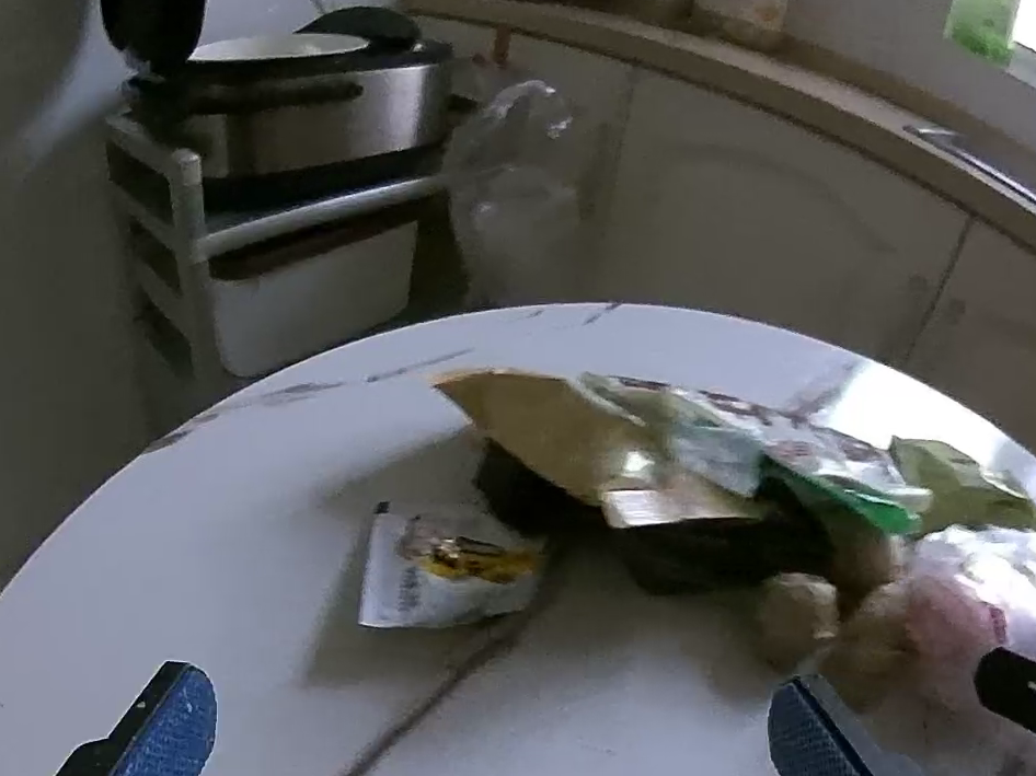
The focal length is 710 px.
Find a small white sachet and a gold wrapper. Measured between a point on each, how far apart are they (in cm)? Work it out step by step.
Small white sachet: pixel (442, 568), depth ≈ 22.0 cm
Gold wrapper: pixel (552, 431), depth ≈ 22.3 cm
Gap in the image plane ≈ 5.5 cm
Depth gap = 22.3 − 22.0 = 0.3 cm
Total distance = √(gap in the image plane² + depth gap²) = √(5.5² + 0.3²) = 5.5 cm
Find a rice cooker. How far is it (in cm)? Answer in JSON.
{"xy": [289, 103], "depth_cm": 63.6}
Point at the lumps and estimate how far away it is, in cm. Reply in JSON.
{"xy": [804, 606], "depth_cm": 20.7}
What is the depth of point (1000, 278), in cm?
53.3
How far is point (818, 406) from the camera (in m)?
0.332
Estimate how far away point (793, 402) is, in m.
0.331
